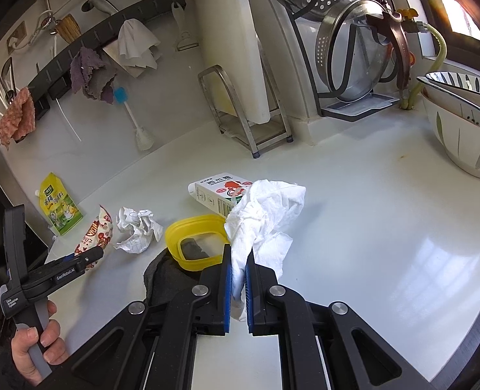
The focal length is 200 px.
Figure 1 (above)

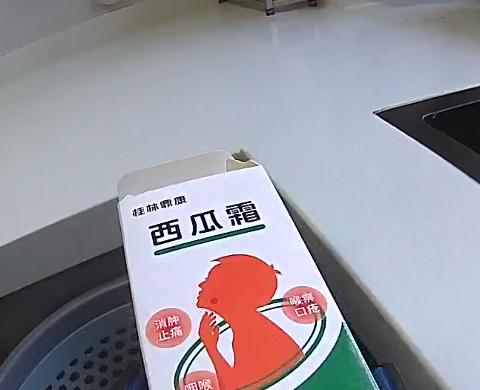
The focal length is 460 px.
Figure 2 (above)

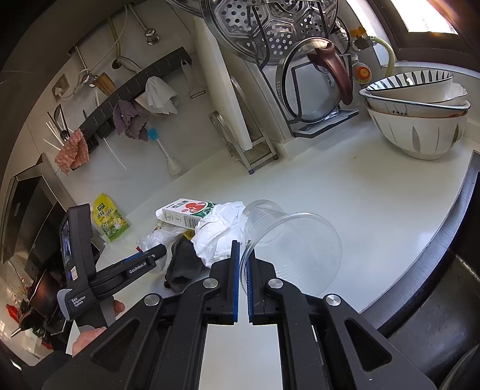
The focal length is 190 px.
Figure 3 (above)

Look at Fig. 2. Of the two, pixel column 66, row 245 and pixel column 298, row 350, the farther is pixel column 66, row 245.
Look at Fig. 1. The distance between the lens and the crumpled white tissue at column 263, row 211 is 13.4 cm.
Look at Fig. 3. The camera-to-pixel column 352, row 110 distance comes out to 32.8 cm.
